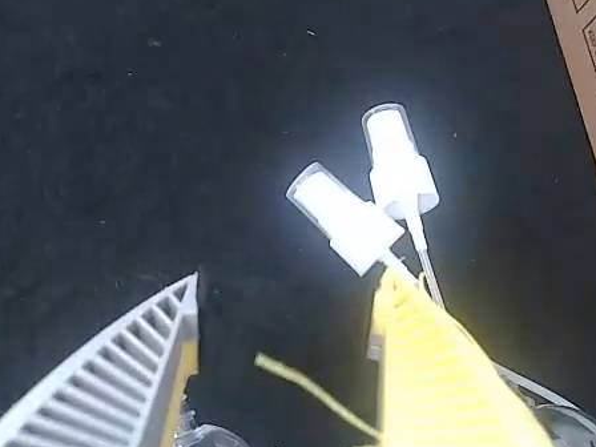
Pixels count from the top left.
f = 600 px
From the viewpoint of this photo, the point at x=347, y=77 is 25.9 centimeters away.
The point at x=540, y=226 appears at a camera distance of 25.1 centimeters.
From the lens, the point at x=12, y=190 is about 21.7 centimeters away.
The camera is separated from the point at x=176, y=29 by 25.2 centimeters.
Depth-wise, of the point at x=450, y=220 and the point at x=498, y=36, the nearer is the point at x=450, y=220.
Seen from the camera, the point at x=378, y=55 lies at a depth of 26.6 centimeters.
